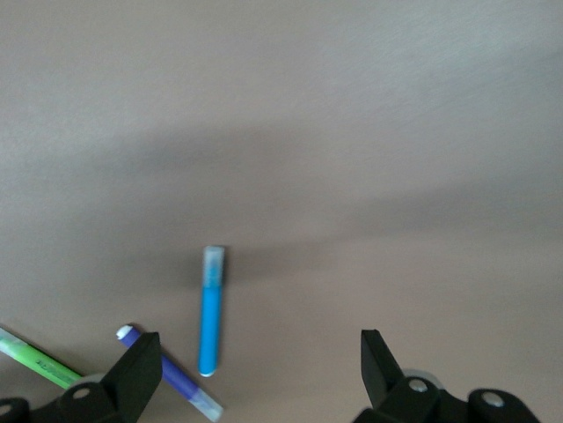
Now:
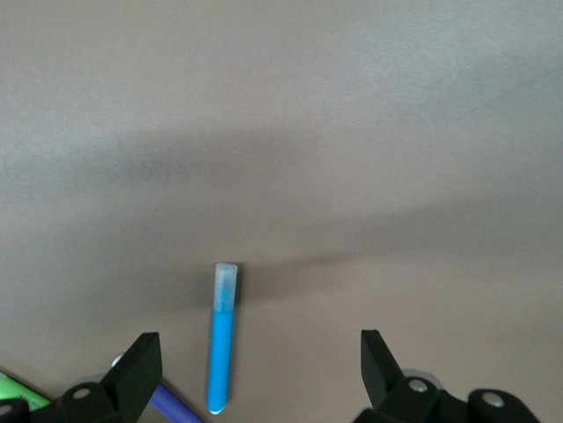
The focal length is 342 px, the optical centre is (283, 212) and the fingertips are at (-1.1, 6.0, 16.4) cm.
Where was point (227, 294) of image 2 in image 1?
[215, 272]
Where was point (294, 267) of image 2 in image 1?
[284, 248]
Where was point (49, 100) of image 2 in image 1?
[62, 107]
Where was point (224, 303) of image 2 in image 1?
[212, 281]
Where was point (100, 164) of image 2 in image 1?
[106, 161]
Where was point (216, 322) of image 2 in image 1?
[206, 298]
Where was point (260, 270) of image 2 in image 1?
[251, 251]
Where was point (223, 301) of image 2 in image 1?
[212, 279]
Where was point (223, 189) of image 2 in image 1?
[214, 182]
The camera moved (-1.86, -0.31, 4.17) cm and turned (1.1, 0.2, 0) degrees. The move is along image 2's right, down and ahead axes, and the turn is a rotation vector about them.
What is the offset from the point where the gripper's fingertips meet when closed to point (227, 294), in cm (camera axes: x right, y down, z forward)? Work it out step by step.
In image 1: (215, 272)
Lens distortion: small
Without the rotation = (215, 272) rotated by (-1.1, -0.2, 0) degrees = (214, 279)
Disparity in y = 279 − 294 = -15 px
Pixels from centre = 279 − 212 = 67 px
Depth = (focal length × move down − pixels from centre × move ahead) ÷ disparity = (342 × (-0.31) − 67 × 4.17) ÷ (-15) = (-106.02 − 279.39) ÷ (-15) = -385.41 ÷ (-15) = 25.7 cm
Right of the camera = (x − centre x) × depth ÷ focal length = (227 − 283) × 25.7 ÷ 342 = -4.2 cm
Down from the camera = (y − centre y) × depth ÷ focal length = (294 − 212) × 25.7 ÷ 342 = 6.2 cm
From the fingertips = (right, down, depth) − fingertips = (-4.2, 6.2, 25.7) − (-1.1, 6.0, 16.4) = (-3.1, 0.2, 9.3) cm
Between the fingers? no
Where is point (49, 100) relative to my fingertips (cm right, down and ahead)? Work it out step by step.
In image 1: (62, 107)
Lens distortion: small, but there's too little parallax to triangulate reliably
Depth by eye ≈ 22.4 cm
Right of the camera ≈ -15.5 cm
Down from the camera ≈ -7.5 cm
From the fingertips = (right, down, depth) − fingertips = (-15.5, -7.5, 22.4) − (-1.1, 6.0, 16.4) = (-14.4, -13.5, 6.0) cm
Between the fingers? no
